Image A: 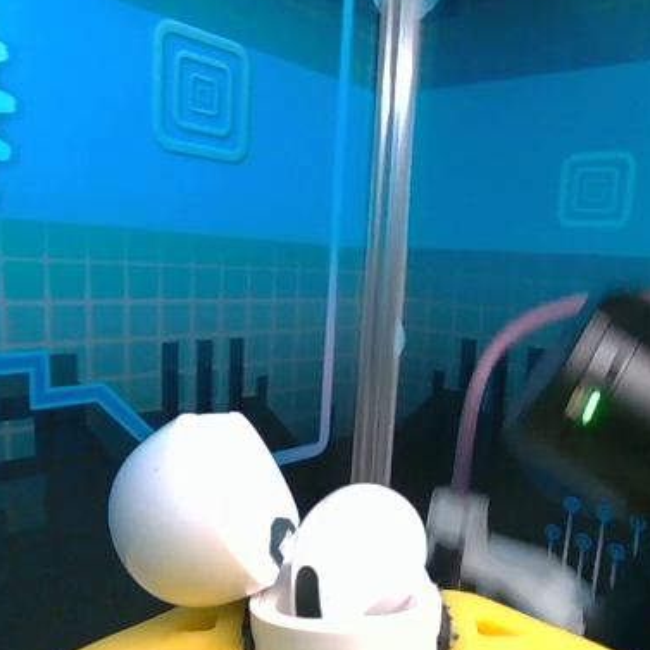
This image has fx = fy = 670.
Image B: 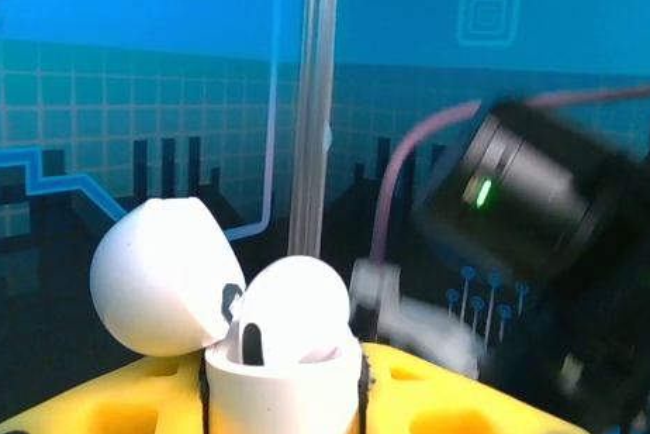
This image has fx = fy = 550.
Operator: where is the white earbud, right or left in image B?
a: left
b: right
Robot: a
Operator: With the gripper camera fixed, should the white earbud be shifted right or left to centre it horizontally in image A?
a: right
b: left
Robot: a
